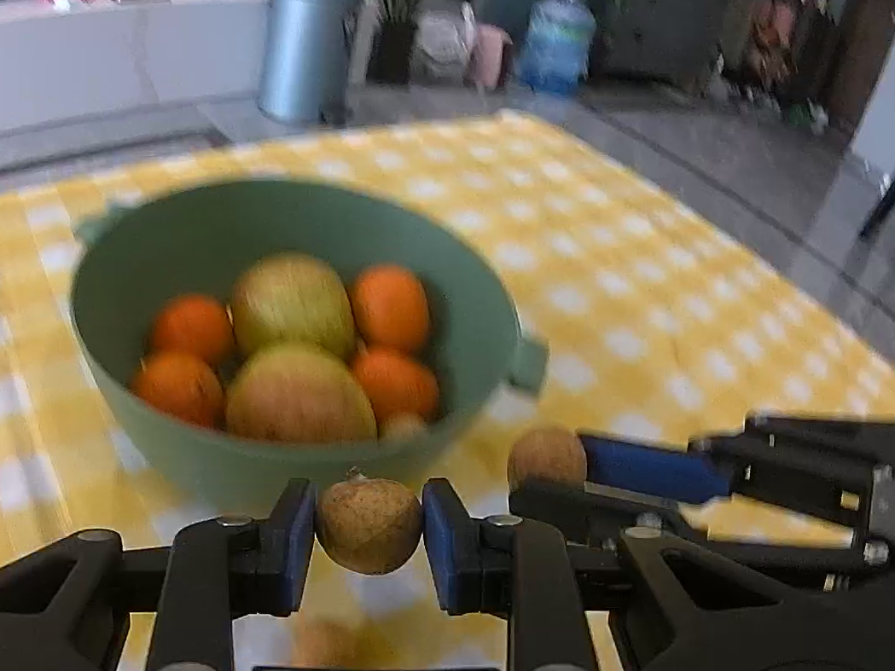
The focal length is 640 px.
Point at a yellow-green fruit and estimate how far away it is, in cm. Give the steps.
Location: (289, 299)
Edges: (231, 302), (349, 307)
Span in the image = √((349 - 231)² + (307 - 302)²) = 118 px
True span ≈ 5.9 cm
Distance = focal length × true span / span in the image = 640 × 5.9 / 118 = 32.0 cm
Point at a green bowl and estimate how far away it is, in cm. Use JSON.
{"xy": [190, 241], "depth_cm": 32.4}
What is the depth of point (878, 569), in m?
0.114
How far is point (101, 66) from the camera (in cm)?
142.6
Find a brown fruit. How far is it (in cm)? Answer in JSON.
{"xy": [545, 453], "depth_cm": 19.6}
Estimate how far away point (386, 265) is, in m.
0.355
